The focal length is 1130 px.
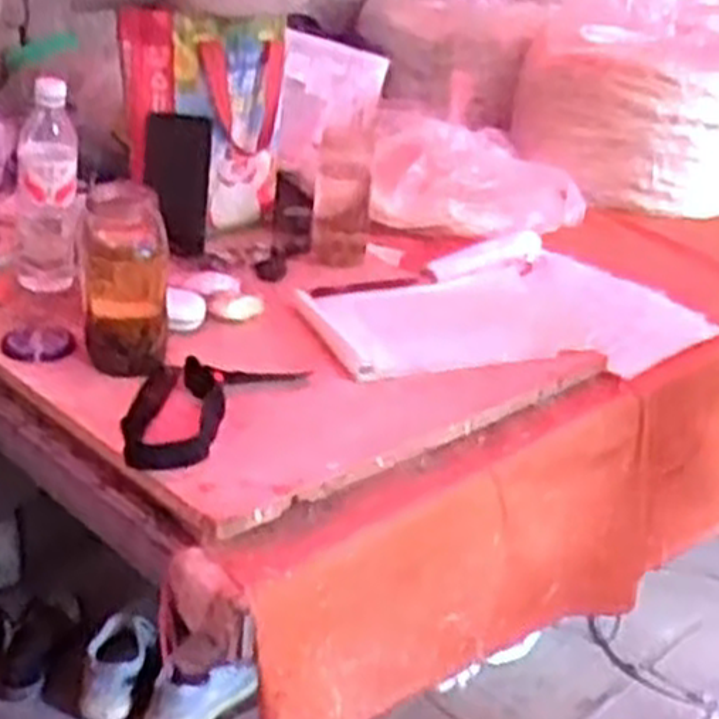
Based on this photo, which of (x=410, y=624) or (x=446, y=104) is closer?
(x=410, y=624)

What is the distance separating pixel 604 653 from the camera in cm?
203.7

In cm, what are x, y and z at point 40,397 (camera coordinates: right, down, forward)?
(-30.5, 3.7, 107.1)

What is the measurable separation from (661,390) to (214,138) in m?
0.594

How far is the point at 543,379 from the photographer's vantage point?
1178 mm

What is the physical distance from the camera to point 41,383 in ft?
3.543

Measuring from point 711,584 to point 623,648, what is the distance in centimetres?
35.4

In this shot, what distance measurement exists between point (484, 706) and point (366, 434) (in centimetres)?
110.6

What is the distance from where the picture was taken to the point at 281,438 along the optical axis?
3.275ft

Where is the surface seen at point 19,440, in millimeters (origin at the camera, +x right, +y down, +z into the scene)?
(-333, 79, 1094)

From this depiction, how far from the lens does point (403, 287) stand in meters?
1.332

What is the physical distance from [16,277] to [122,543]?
41.0cm

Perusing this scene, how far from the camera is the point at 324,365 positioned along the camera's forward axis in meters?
1.140

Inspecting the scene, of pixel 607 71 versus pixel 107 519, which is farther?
pixel 607 71

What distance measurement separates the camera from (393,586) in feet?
3.402

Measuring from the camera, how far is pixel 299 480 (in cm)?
95.4

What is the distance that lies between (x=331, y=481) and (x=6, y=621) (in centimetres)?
114.6

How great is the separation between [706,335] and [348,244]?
1.492ft

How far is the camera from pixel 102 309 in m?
1.096

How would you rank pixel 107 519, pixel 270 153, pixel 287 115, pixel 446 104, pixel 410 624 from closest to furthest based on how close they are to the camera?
pixel 107 519 < pixel 410 624 < pixel 270 153 < pixel 287 115 < pixel 446 104

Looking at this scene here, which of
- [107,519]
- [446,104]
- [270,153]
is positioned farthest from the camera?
[446,104]

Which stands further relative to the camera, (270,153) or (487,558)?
(270,153)

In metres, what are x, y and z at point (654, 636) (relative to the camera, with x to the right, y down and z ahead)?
(0.555, 0.521, 2.148)
